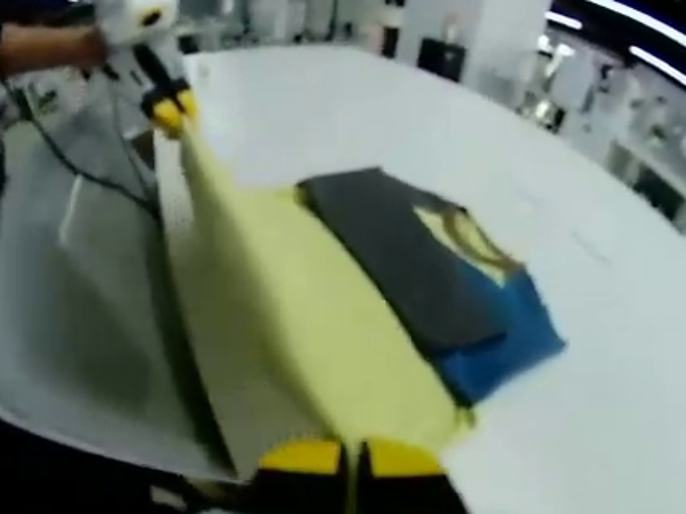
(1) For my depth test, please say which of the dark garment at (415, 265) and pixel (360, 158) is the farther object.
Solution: pixel (360, 158)
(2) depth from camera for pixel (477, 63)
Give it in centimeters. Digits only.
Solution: 242
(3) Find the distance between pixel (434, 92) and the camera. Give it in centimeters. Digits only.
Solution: 107
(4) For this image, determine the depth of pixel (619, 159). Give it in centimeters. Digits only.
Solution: 188
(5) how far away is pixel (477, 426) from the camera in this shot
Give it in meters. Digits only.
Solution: 0.23
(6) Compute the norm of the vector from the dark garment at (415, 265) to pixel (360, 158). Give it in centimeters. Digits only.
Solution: 26
